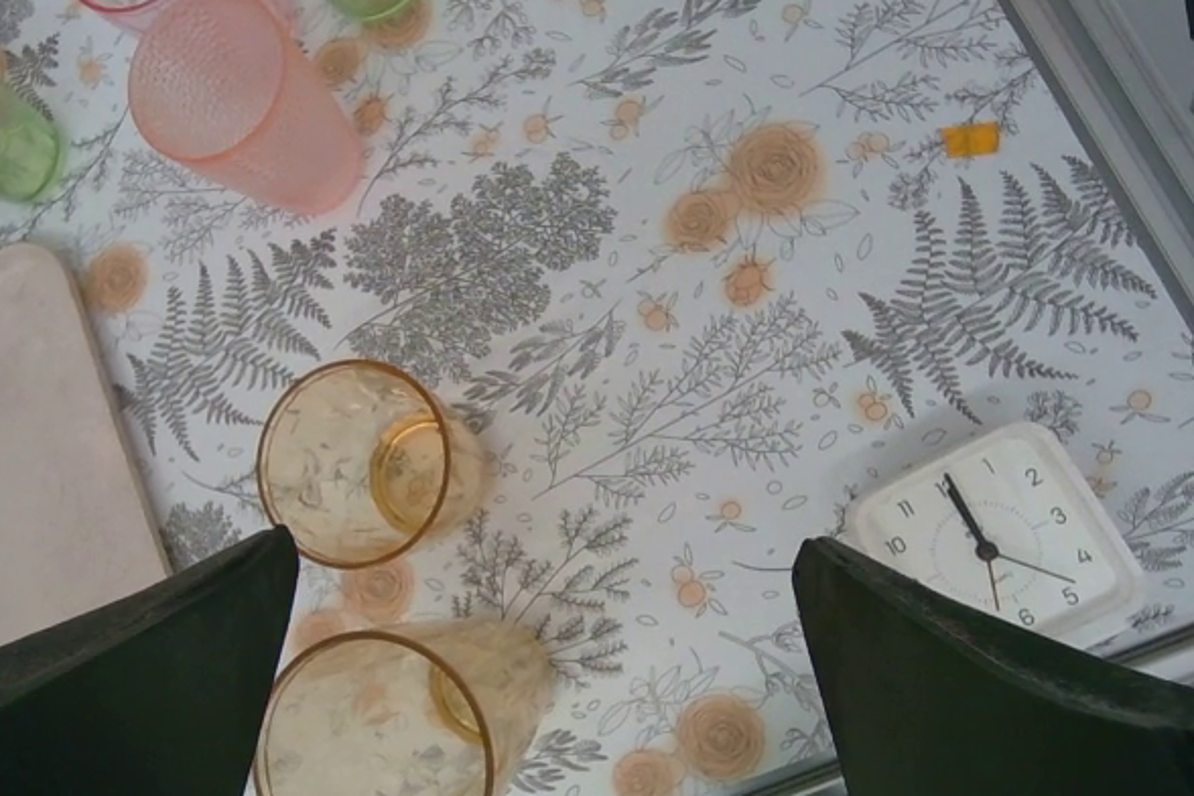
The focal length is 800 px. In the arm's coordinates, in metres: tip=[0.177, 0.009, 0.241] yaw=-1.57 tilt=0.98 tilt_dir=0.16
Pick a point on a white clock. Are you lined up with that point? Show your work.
White clock: at (998, 522)
Going straight down, the gripper lands at: (666, 536)
Gap right in the image ≈ 0.135 m
Gap up in the image ≈ 0.006 m
Image right, in the arm's axes = (cos(yaw), sin(yaw)) = (cos(-1.57), sin(-1.57)) = (0.001, -1.000)
Image up, in the arm's axes = (-sin(yaw), cos(yaw)) = (1.000, 0.001)
Move = gap right · image right + gap up · image up = 0.135 · (0.001, -1.000) + 0.006 · (1.000, 0.001) = (0.006, -0.135) m
New position = tip + move = (0.177, 0.009) + (0.006, -0.135) = (0.183, -0.126) m
Length of the move = √(0.006² + (-0.135)²) = 0.135 m
Lined up (within 0.02 m)? 0.135 ≥ 0.02, so no
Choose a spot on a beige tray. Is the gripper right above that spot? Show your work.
Beige tray: at (27, 528)
Going straight down, the gripper lands at: (666, 536)
Gap right in the image ≈ -0.359 m
Gap up in the image ≈ 0.002 m
Image right, in the arm's axes = (cos(yaw), sin(yaw)) = (cos(-1.57), sin(-1.57)) = (0.001, -1.000)
Image up, in the arm's axes = (-sin(yaw), cos(yaw)) = (1.000, 0.001)
Move = gap right · image right + gap up · image up = -0.359 · (0.001, -1.000) + 0.002 · (1.000, 0.001) = (0.002, 0.359) m
New position = tip + move = (0.177, 0.009) + (0.002, 0.359) = (0.179, 0.368) m
Length of the move = √(0.002² + 0.359²) = 0.359 m
Lined up (within 0.02 m)? 0.359 ≥ 0.02, so no
